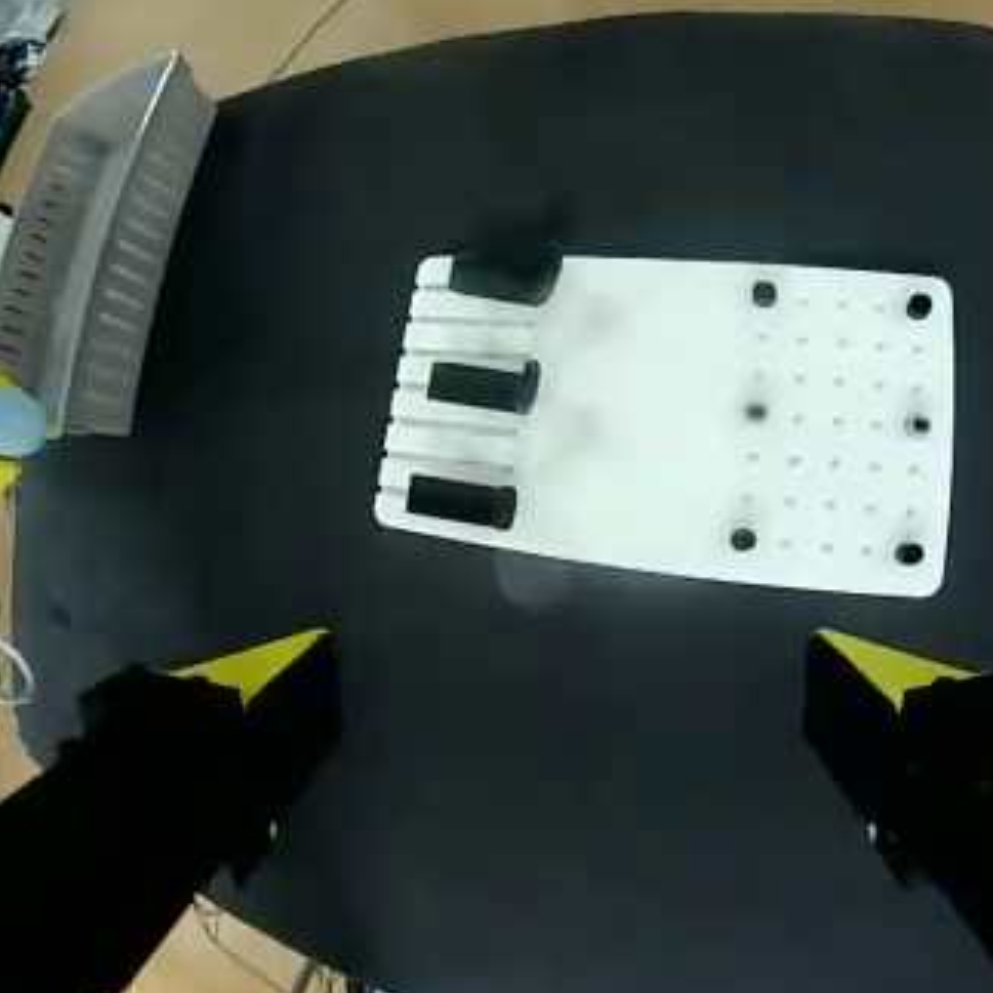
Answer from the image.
the white board_width - 0.157 m.
the white board distance from viewpoint - 0.313 m.
